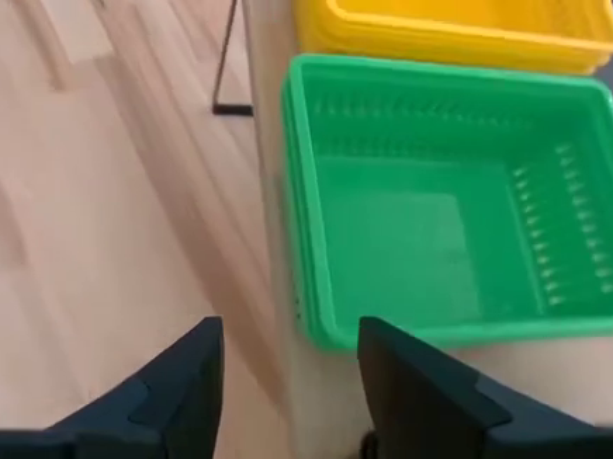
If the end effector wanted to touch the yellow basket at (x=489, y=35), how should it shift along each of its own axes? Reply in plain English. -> 10 cm to the right, 8 cm up and 13 cm forward, gripper frame.
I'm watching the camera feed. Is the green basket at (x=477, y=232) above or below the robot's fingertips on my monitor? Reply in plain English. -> The green basket at (x=477, y=232) appears above the robot's fingertips in the photo.
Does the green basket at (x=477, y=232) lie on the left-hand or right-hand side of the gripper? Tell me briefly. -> From what I can see, right.
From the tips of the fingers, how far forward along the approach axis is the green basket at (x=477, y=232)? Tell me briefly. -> About 14 cm, forward only.
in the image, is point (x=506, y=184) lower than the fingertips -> No.
